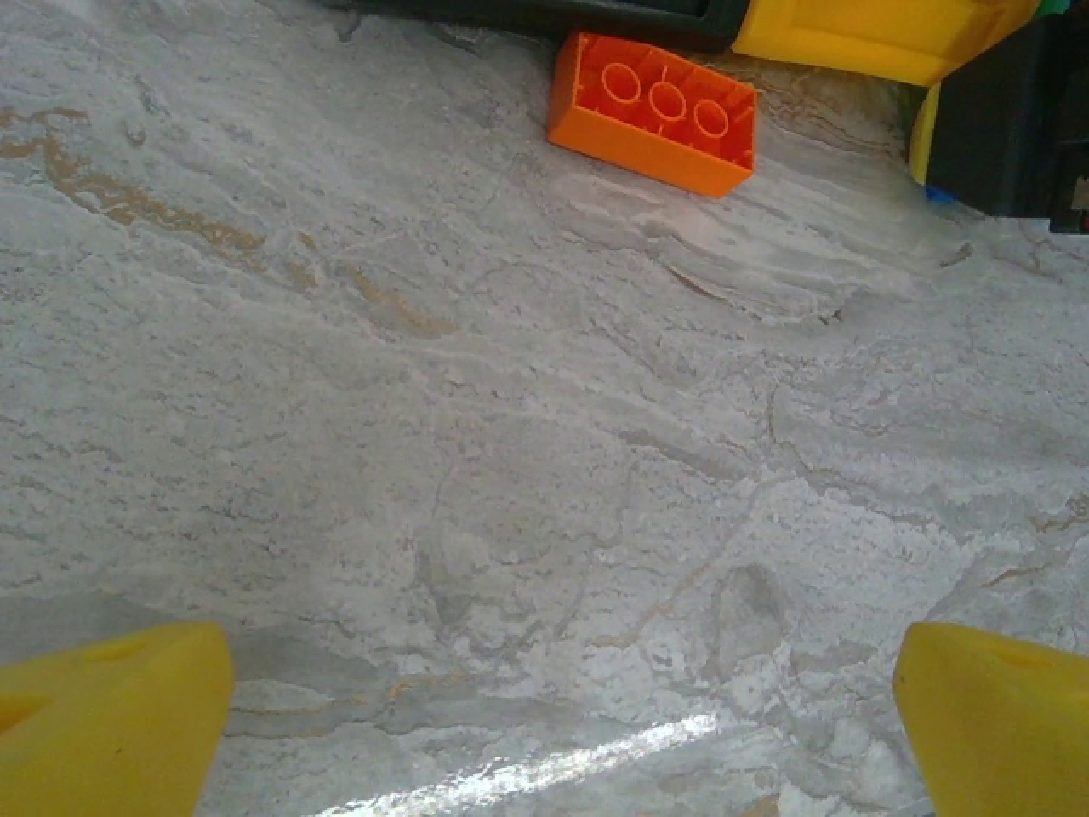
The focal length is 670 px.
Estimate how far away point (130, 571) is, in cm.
14.9
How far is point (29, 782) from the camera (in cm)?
6.1
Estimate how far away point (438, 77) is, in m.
0.20
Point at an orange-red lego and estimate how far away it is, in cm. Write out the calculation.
Position in the image: (640, 109)
Endpoints: (555, 78), (754, 147)
Apparent span = √((754 − 555)² + (147 − 78)²) = 211 px
True span ≈ 6.6 cm
Depth = focal length × true span / apparent span = 670 × 6.6 / 211 = 21.0 cm
